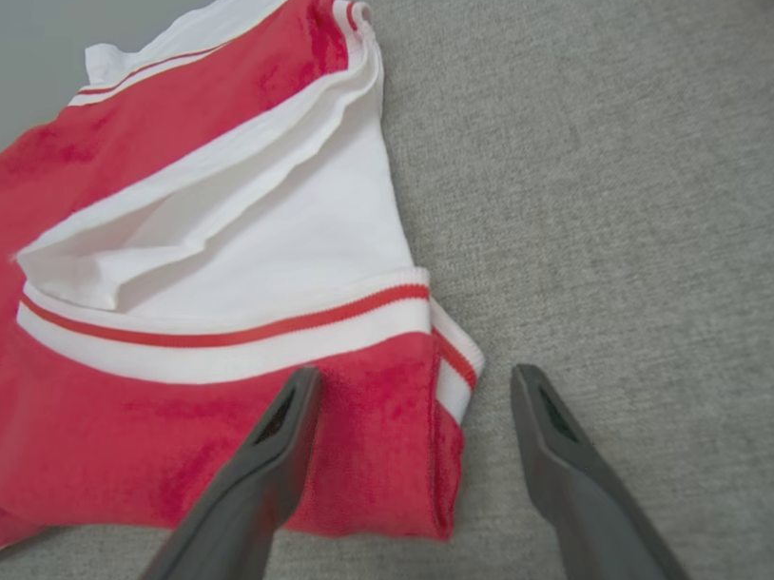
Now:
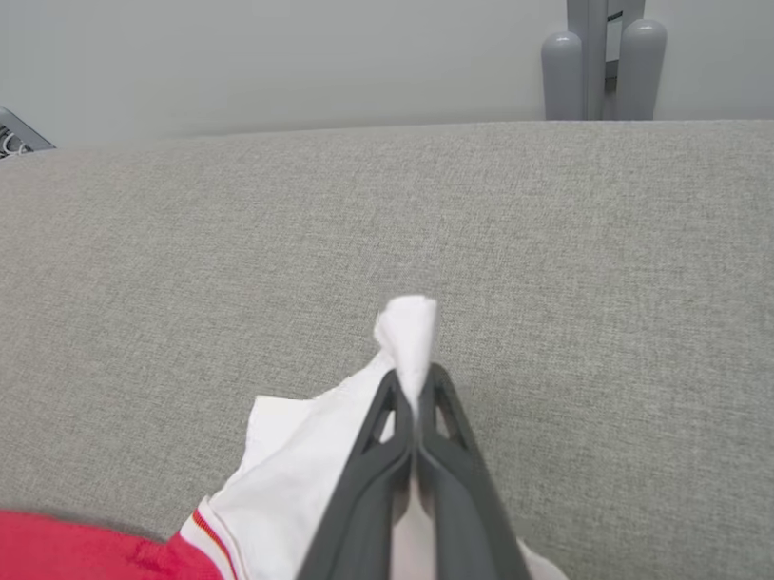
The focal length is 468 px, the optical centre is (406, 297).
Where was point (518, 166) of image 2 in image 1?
out of view
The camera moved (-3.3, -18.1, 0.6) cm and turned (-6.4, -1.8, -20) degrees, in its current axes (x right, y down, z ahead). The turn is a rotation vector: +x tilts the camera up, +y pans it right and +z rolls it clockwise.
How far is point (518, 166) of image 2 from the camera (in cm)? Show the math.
Match in image 1: out of view, so can't triangulate
Depth by eye ≈ 25.7 cm
